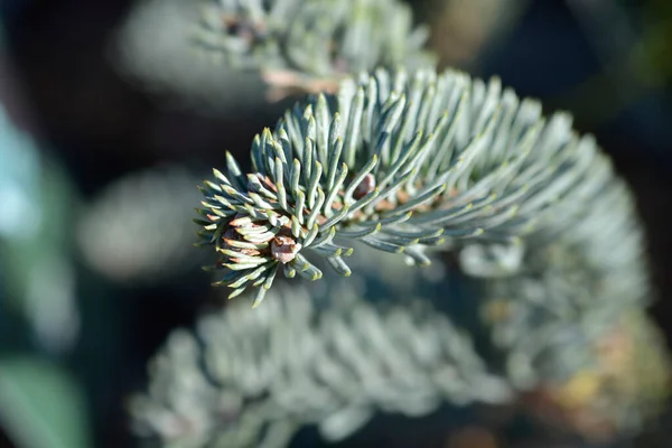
distance from camera to the spruce sprig @ (392, 177)? Report lengths in millimetres. 178
Range to the point at (374, 55)? Report lengths in millimetres. 222
For this photo, is the point at (595, 250) or the point at (500, 212) closer to the camera? point at (500, 212)
What depth would a depth sensor at the camera report for the point at (584, 143)? Report lengths in millimetres. 207
Work out how far the point at (595, 250) is from the spruce sprig @ (392, 177). Report lengths in millimetres. 77
